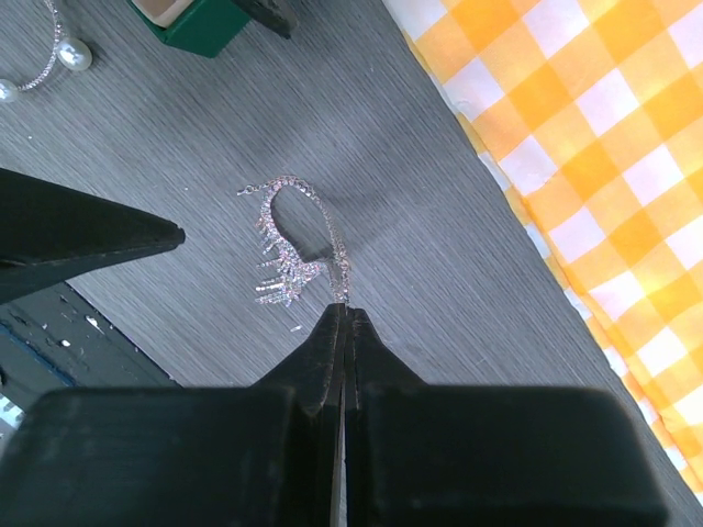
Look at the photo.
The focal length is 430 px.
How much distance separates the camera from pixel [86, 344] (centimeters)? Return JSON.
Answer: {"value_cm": 29.4}
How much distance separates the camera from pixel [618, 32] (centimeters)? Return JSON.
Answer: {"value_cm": 21.4}
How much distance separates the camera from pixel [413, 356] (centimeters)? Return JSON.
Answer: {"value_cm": 28.9}
